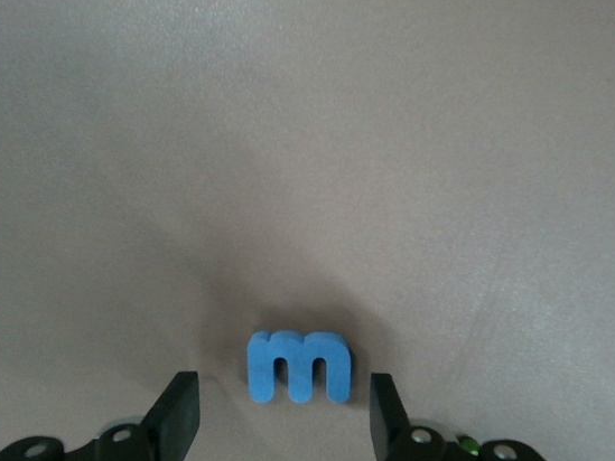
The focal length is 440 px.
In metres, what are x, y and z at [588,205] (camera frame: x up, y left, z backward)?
(0.009, -0.098, -0.149)

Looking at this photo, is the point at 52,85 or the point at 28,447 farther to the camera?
the point at 52,85

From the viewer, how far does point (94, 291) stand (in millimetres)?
155

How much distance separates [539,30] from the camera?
14.4 centimetres

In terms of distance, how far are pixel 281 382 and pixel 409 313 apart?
53 mm

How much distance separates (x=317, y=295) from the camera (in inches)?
6.05

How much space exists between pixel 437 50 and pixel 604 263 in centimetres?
9.5

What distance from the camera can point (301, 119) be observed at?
0.148m

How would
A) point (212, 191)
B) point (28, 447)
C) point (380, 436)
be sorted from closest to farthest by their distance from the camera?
1. point (28, 447)
2. point (380, 436)
3. point (212, 191)

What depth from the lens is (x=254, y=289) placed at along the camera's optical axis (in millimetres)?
154

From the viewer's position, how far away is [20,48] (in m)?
0.147

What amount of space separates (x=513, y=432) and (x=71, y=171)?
7.30 inches

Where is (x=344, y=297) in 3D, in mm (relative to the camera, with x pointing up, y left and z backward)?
(-24, -13, -154)

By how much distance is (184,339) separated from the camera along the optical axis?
156 mm

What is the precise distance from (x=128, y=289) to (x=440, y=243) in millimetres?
112

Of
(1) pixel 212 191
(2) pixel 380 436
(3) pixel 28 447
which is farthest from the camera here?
(1) pixel 212 191

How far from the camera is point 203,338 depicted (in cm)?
15.6

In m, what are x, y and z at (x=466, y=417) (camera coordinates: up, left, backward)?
(-0.070, -0.059, -0.157)

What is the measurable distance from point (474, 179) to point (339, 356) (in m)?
0.076

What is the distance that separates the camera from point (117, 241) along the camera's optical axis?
0.153 meters

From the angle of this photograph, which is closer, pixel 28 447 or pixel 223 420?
pixel 28 447

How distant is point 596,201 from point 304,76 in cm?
11.0
